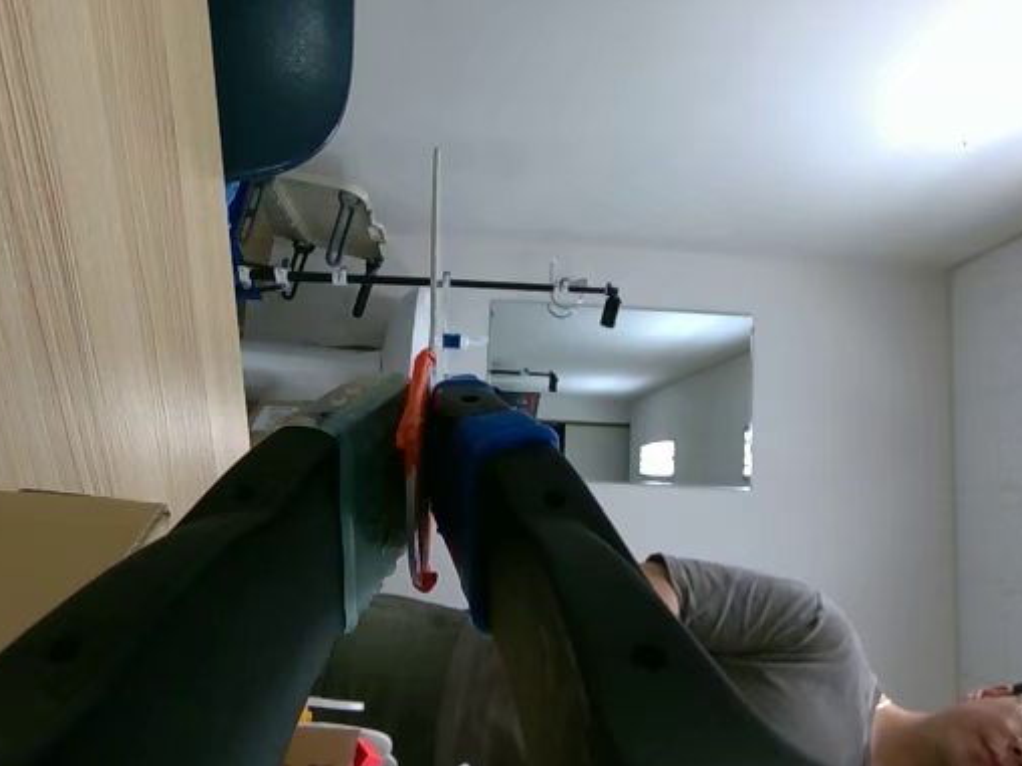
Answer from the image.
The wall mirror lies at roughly 303.0 cm from the camera.
